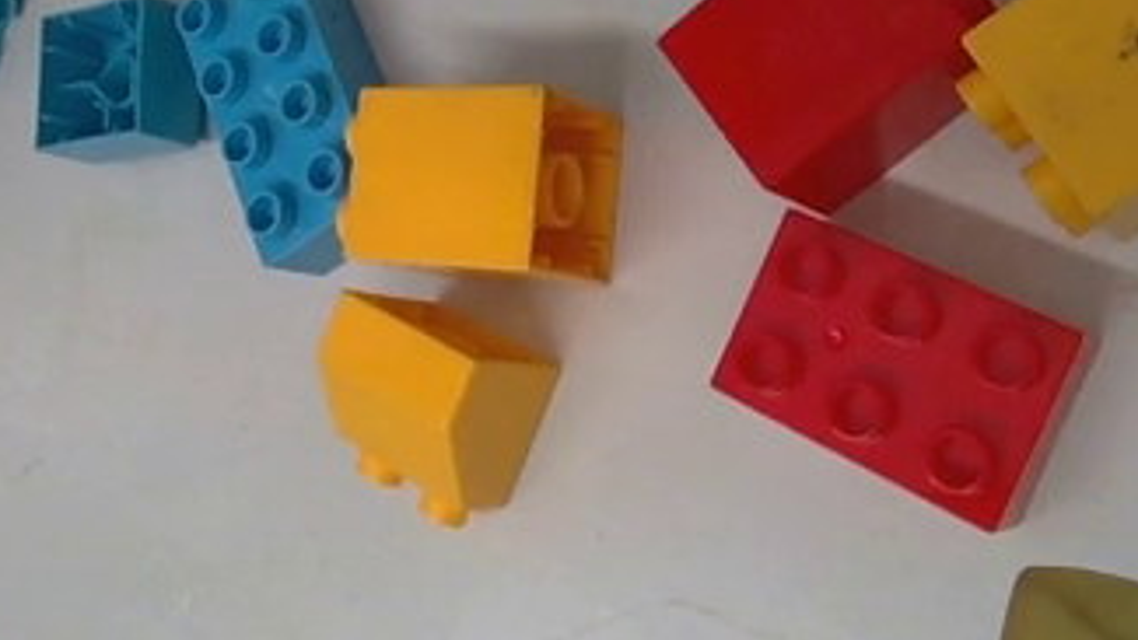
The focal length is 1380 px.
(1) What's the camera depth reading for the red lego near (919, 375)? Reply in plain English.
Solution: The depth is 204mm.
(2) Could you tell me the width of the red lego near (919, 375)? Reply in plain English.
Solution: It's about 31mm across.
(3) How long is the red lego near (919, 375) in reality? Reply in plain English.
Solution: Around 49mm, longest side.
